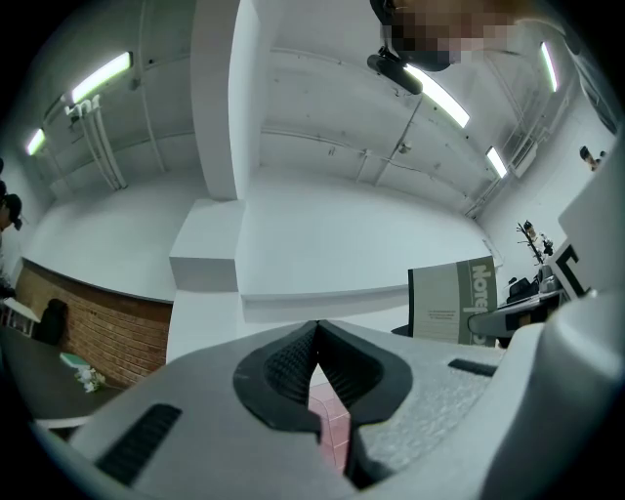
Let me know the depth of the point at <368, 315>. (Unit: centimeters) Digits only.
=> 109.1
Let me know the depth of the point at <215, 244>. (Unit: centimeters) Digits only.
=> 78.6
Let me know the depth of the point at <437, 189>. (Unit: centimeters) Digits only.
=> 231.0
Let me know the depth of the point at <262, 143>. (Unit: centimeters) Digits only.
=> 155.8
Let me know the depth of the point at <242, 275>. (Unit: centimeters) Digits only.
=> 88.5
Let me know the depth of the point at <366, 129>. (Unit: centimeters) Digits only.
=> 169.2
